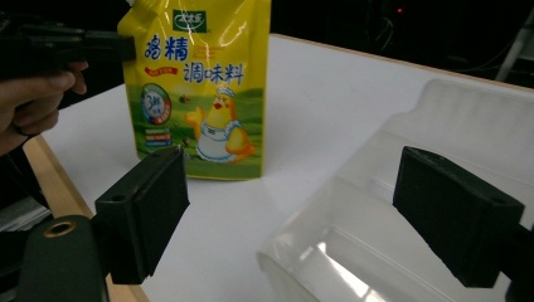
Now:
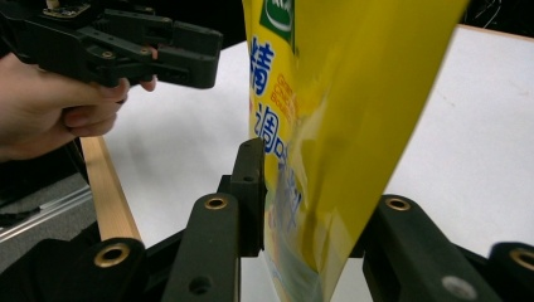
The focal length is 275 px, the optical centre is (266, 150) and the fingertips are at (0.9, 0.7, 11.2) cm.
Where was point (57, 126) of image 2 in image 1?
[10, 127]
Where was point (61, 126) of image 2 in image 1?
[12, 127]
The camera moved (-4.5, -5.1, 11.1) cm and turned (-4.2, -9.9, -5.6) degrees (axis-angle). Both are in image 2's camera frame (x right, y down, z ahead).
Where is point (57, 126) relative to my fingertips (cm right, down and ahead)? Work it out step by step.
Match in image 1: (10, 127)
Lens distortion: small
Corrected for the turn = (10, 127) rotated by (4.2, 9.9, 5.6) degrees = (89, 91)
Shift in y = 91 − 126 = -35 px
Pixels from centre = 91 − 150 = -59 px
Depth = (focal length × move down − pixels from centre × move ahead) ÷ shift = (275 × (-5.1) − (-59) × 11.1) ÷ (-35) = (-1402.5 − (-654.9)) ÷ (-35) = -747.6 ÷ (-35) = 21.4 cm
Right of the camera ≈ -16.5 cm
Down from the camera ≈ -1.9 cm
Offset = (right, down, depth) − fingertips = (-16.5, -1.9, 21.4) − (0.9, 0.7, 11.2) = (-17.4, -2.6, 10.2) cm
Would the fingertips close on that exact spot? no
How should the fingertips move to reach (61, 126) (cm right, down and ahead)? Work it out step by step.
Match in image 1: (12, 127)
Lens distortion: small
Corrected for the turn = (12, 127) rotated by (4.2, 9.9, 5.6) degrees = (90, 91)
Shift in y = 91 − 126 = -35 px
Pixels from centre = 91 − 150 = -59 px
Depth = (focal length × move down − pixels from centre × move ahead) ÷ shift = (275 × (-5.1) − (-59) × 11.1) ÷ (-35) = (-1402.5 − (-654.9)) ÷ (-35) = -747.6 ÷ (-35) = 21.4 cm
Right of the camera ≈ -16.2 cm
Down from the camera ≈ -1.9 cm
Offset = (right, down, depth) − fingertips = (-16.2, -1.9, 21.4) − (0.9, 0.7, 11.2) = (-17.1, -2.6, 10.2) cm
Would the fingertips close on that exact spot? no
